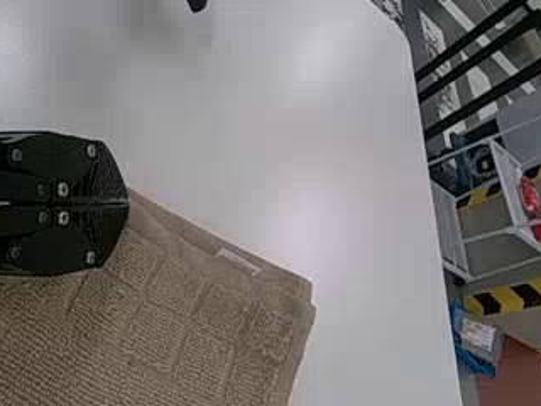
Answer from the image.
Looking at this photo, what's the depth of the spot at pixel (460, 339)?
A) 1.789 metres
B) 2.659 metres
A) 1.789 metres
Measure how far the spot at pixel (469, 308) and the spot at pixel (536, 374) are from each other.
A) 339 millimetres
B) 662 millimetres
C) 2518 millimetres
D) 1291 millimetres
B) 662 millimetres
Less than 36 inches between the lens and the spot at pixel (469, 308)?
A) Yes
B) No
B) No
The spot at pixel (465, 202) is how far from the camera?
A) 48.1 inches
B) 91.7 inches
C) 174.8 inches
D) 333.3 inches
B) 91.7 inches
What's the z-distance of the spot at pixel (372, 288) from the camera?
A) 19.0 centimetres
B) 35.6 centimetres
B) 35.6 centimetres
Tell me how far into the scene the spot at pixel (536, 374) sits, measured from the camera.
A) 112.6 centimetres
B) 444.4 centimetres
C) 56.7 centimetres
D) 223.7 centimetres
D) 223.7 centimetres
